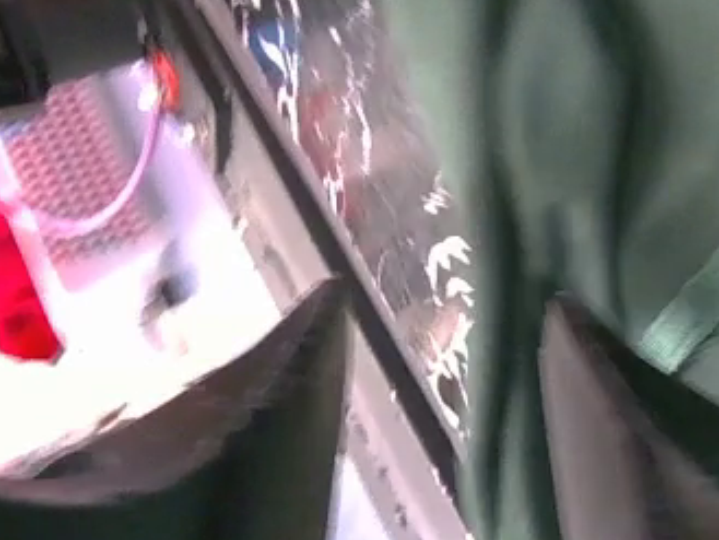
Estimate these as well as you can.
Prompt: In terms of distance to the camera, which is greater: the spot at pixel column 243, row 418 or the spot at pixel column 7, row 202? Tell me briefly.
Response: Probably the spot at pixel column 7, row 202.

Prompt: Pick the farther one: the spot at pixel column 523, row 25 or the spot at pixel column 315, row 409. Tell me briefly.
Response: The spot at pixel column 523, row 25 sits farther back.

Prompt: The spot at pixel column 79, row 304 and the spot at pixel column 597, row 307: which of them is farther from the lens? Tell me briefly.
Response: The spot at pixel column 79, row 304 is the more distant one.

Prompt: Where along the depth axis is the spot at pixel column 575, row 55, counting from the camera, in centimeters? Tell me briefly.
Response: It's about 14.3 cm away.

